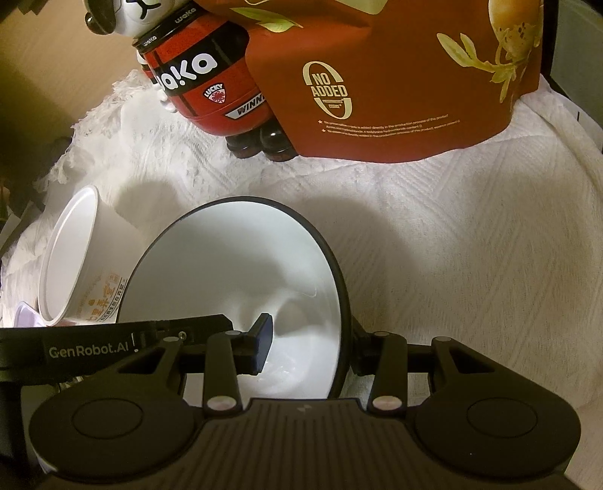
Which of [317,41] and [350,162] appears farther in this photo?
[350,162]

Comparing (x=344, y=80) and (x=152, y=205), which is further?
(x=152, y=205)

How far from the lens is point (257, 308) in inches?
6.30

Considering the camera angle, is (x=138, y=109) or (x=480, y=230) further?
(x=138, y=109)

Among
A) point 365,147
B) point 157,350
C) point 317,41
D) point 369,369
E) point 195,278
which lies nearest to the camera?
point 157,350

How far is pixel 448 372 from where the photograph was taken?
63 mm

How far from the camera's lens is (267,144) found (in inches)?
9.05

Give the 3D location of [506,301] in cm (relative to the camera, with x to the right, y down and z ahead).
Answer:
(12.1, 2.9, 13.6)

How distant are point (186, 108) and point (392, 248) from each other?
0.177 meters

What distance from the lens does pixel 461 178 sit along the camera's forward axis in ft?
0.574

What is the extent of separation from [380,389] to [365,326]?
103 millimetres

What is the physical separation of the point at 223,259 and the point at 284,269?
3.9 centimetres

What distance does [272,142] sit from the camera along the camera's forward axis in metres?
0.225

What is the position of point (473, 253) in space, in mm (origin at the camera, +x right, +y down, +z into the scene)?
(106, 0, 155)

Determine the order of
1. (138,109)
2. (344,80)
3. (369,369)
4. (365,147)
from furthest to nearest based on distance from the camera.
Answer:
1. (138,109)
2. (365,147)
3. (344,80)
4. (369,369)

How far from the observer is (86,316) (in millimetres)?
193

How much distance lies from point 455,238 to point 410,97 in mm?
93

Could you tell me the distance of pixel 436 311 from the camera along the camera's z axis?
15.1cm

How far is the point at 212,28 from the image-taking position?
0.122m

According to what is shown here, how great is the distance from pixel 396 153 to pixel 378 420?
183mm

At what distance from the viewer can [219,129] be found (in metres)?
0.194

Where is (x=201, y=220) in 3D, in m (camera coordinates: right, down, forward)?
(-0.056, -0.017, 0.141)

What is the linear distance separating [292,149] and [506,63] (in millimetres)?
188
